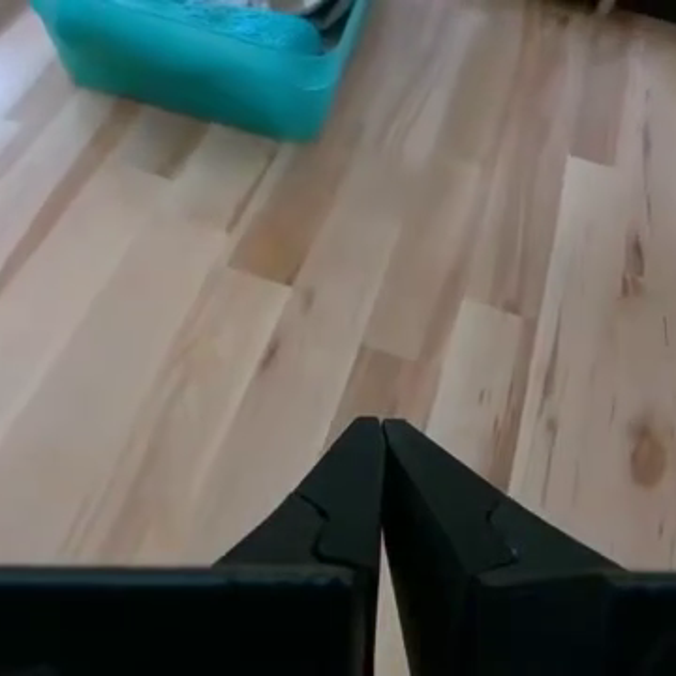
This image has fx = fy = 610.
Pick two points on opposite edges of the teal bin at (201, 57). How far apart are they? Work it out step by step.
True size: about 16.9 cm
Edge pixels: (70, 71), (342, 71)
Apparent size = 342 - 70 = 272 px
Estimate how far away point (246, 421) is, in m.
0.288
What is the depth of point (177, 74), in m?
0.357
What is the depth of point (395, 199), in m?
0.367
